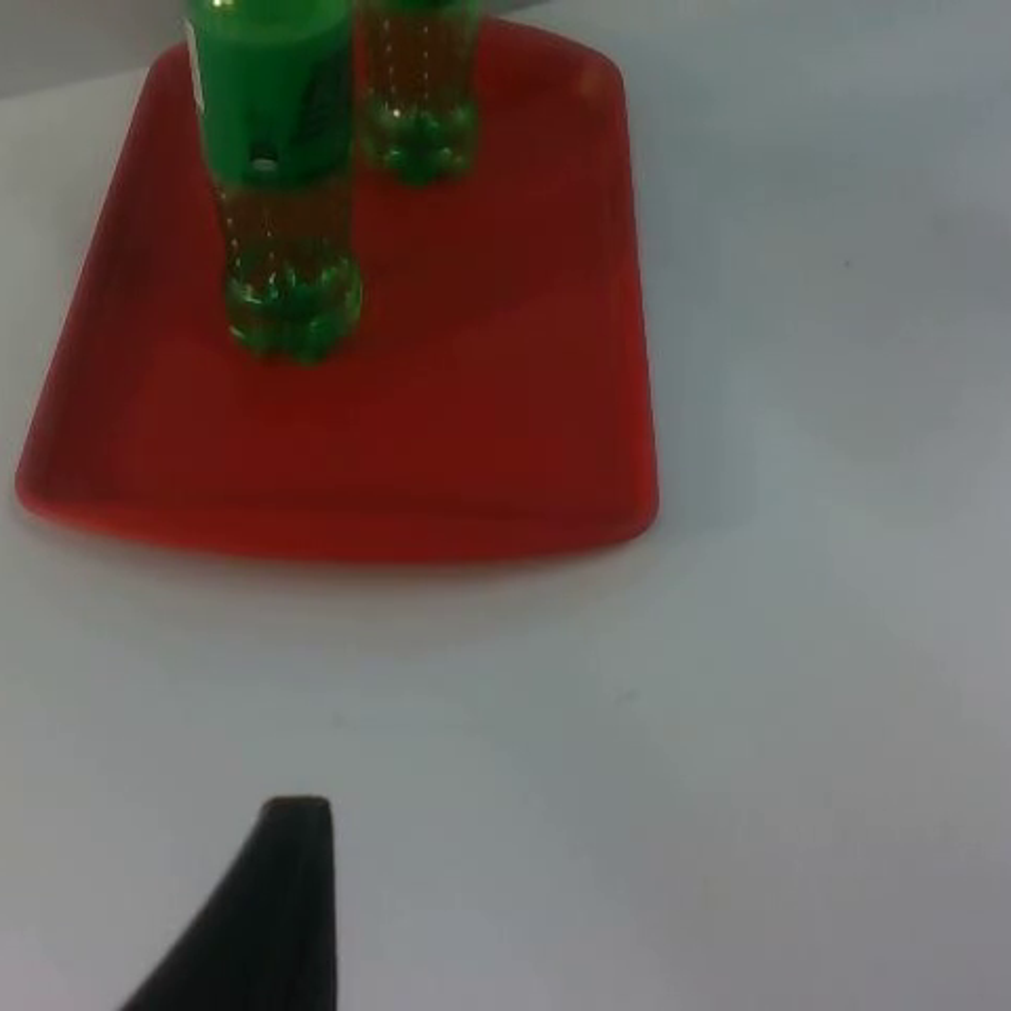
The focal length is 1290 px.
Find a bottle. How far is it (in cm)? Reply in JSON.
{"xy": [268, 57], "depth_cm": 45.4}
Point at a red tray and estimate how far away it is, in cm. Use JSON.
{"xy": [474, 430], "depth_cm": 54.5}
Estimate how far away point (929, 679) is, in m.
0.466
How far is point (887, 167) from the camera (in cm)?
66.4
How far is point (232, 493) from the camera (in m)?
0.523
